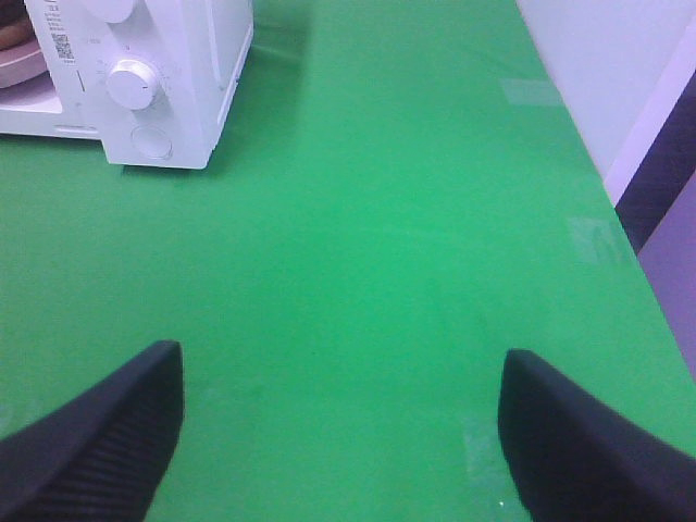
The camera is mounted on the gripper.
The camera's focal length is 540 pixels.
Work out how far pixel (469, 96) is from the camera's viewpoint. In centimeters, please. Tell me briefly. Relative to the camera, pixel (469, 96) sits at a depth of 65.2cm.
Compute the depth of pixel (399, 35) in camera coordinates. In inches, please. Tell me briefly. Looking through the camera, pixel (399, 35) is about 29.2in away.
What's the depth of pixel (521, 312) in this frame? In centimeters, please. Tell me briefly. In camera coordinates, pixel (521, 312) has a depth of 43.9cm.
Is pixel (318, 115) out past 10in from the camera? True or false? true
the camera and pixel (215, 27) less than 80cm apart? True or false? true
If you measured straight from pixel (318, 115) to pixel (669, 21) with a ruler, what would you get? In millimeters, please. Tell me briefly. The direct distance between pixel (318, 115) and pixel (669, 21) works out to 342mm.
